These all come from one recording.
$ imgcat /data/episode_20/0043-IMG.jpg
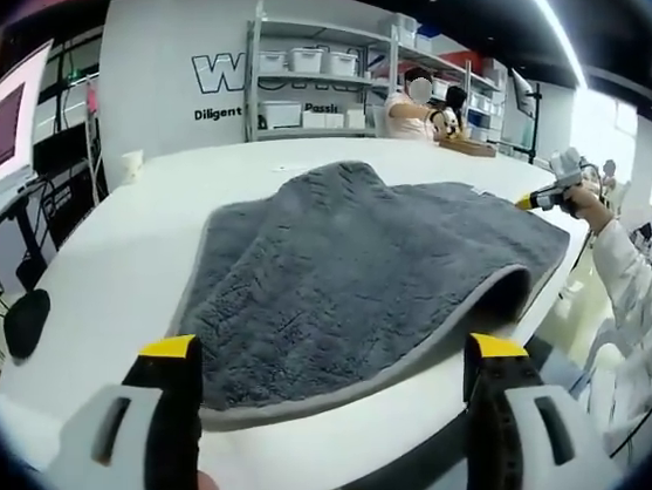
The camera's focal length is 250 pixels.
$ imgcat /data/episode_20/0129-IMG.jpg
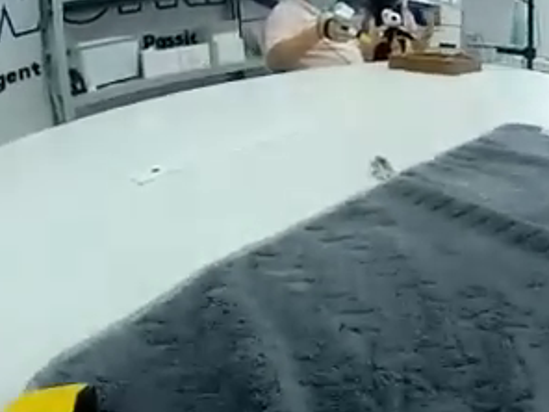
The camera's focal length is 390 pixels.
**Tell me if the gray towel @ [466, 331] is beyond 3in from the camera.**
yep

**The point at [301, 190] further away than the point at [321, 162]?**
nope

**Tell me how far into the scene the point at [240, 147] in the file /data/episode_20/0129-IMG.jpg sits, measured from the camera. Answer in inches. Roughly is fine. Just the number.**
20

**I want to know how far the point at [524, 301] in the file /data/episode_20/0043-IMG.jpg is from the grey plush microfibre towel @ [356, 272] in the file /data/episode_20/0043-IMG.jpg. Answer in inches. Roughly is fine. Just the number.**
7

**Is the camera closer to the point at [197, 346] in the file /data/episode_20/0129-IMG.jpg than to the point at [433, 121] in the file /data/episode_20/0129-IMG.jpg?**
yep

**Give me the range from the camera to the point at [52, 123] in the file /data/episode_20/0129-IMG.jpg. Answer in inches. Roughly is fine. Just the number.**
88

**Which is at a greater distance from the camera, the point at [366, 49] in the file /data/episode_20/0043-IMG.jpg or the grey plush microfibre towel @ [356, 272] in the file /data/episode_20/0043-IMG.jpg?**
point at [366, 49] in the file /data/episode_20/0043-IMG.jpg

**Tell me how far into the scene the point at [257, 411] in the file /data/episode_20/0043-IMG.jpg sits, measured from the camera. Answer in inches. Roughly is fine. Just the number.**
4

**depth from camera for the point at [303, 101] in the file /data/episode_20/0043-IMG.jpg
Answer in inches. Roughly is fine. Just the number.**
101

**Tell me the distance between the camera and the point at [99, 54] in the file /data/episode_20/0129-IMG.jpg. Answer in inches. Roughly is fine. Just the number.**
78

